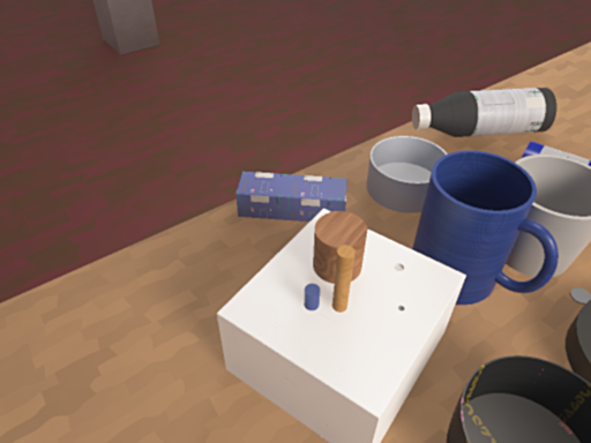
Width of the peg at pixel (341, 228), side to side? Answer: 0.04 metres
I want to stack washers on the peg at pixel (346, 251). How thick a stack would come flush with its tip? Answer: 0.06 metres
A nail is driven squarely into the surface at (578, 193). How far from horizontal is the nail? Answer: 6°
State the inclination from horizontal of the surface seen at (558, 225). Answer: 85°
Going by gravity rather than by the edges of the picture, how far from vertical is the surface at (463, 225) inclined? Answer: 0°
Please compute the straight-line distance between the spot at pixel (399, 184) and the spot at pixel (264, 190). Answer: 0.14 metres
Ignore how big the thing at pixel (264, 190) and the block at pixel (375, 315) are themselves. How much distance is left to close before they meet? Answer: 0.06 metres
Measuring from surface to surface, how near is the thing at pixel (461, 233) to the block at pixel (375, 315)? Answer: 0.03 metres
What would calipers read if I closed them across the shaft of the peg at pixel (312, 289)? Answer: 0.01 metres
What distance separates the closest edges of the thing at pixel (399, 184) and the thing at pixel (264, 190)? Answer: 0.03 metres
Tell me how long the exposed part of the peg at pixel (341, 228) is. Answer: 0.04 metres
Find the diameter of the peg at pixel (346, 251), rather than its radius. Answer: 0.01 metres
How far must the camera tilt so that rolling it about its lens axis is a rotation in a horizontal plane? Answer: 47°
